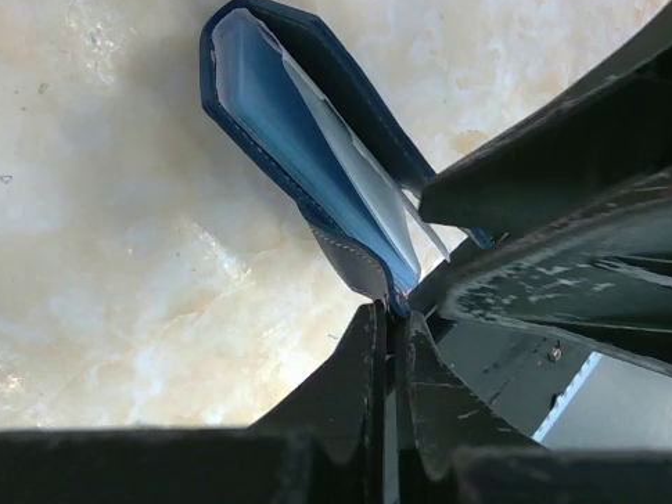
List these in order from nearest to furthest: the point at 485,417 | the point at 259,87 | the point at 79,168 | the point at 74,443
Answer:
the point at 74,443 → the point at 485,417 → the point at 259,87 → the point at 79,168

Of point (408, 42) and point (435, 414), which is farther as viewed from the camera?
point (408, 42)

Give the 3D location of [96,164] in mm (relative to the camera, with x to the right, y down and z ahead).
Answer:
(-75, -28, 196)

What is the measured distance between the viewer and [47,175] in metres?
0.188

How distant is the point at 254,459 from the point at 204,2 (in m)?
0.204

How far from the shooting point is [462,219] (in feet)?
0.531

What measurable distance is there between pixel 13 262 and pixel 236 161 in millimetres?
80

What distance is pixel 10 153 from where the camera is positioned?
181mm

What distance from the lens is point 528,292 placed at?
0.131 meters

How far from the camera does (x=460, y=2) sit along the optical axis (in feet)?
0.928

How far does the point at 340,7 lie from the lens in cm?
24.1

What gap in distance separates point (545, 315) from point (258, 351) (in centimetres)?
13.7

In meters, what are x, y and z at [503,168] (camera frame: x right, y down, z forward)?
(0.044, -0.022, 0.152)

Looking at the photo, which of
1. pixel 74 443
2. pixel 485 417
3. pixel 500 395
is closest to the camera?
pixel 74 443

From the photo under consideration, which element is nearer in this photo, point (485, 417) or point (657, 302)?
point (485, 417)

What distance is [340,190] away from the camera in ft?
0.564

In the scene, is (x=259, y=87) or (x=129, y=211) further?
(x=129, y=211)

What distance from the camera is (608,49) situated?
0.370 m

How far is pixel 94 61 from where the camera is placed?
0.627ft

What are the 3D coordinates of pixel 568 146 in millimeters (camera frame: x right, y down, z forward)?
(59, -27, 148)

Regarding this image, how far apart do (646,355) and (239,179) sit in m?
0.152

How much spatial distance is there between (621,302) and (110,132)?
15.9 centimetres
